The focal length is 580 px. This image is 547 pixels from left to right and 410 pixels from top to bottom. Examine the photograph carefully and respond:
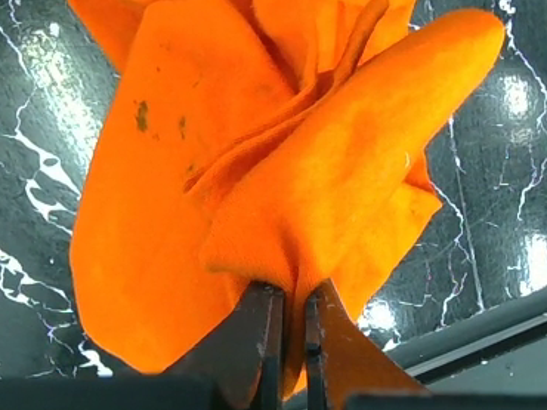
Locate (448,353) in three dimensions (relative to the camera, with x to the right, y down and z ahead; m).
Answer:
(0.123, 0.104, 0.398)

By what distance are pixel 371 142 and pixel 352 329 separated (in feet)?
0.157

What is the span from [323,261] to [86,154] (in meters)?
0.209

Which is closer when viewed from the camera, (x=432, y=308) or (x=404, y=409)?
(x=404, y=409)

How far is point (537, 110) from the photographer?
1.085ft

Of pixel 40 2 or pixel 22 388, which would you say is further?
pixel 40 2

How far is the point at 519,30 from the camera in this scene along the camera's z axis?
1.012 ft

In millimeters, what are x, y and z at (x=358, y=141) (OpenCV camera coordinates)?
(19, -14, 130)

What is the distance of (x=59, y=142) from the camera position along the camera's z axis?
0.967ft

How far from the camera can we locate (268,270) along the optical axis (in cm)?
12.5

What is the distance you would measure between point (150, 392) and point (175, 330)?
0.121m

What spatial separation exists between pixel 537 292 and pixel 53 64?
0.333 meters

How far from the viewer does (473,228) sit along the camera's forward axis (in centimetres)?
35.8

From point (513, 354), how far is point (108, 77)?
0.330 meters

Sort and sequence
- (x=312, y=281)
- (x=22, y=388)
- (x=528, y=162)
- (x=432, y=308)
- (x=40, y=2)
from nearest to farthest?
(x=22, y=388) → (x=312, y=281) → (x=40, y=2) → (x=528, y=162) → (x=432, y=308)

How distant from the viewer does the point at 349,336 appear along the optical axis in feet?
0.316

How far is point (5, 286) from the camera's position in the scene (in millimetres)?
322

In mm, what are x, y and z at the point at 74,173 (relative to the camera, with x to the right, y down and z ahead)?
(-102, -16, 303)

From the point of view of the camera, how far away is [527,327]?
1.322 ft

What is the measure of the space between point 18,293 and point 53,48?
13.8 cm

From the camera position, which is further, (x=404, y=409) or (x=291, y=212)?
(x=291, y=212)

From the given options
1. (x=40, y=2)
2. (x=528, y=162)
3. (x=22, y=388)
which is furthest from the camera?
(x=528, y=162)

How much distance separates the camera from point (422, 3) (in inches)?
11.55
